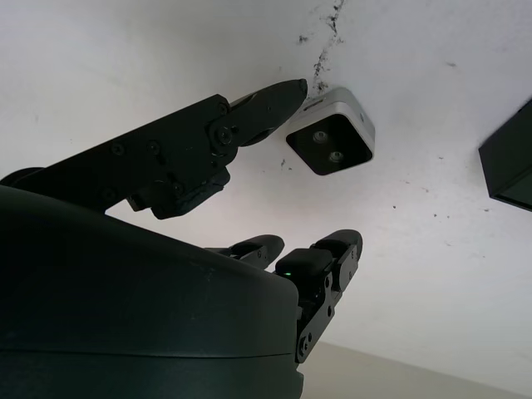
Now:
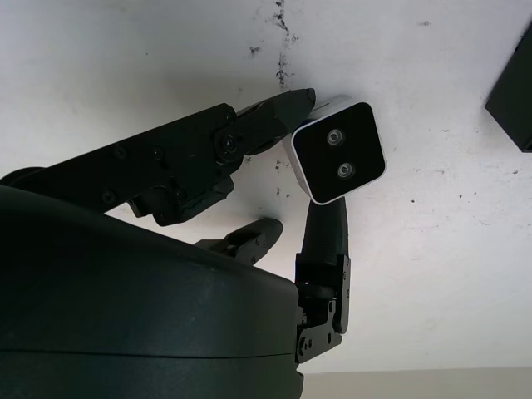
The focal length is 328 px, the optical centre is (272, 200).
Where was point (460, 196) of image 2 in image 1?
[435, 215]
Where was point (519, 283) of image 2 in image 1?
[461, 302]
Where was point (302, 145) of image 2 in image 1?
moved
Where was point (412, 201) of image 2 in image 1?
[394, 207]
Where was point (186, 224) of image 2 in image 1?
hidden
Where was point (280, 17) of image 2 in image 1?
[333, 19]
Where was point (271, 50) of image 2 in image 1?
[317, 44]
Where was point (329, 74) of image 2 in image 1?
[359, 80]
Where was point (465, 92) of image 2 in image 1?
[466, 132]
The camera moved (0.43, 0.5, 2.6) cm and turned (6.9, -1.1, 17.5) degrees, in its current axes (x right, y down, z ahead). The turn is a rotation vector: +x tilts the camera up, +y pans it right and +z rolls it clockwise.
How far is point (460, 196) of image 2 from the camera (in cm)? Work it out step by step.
Same point in image 1: (435, 215)
Lens distortion: small
Corrected for the turn = (435, 215) rotated by (-6.9, 1.1, -17.5) degrees = (446, 203)
Disparity in x = 446 - 460 = -14 px
Pixels from centre = 446 - 272 = 174 px
Depth = (focal length * move right - pixels from centre * move ahead) / disparity = (328 * 0.43 - 174 * 2.6) / (-14) = (141.04 - 452.4) / (-14) = -311.36 / (-14) = 22.2 cm
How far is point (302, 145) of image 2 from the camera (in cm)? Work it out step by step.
Same point in image 1: it moved, so can't triangulate
Depth ~ 14.2 cm
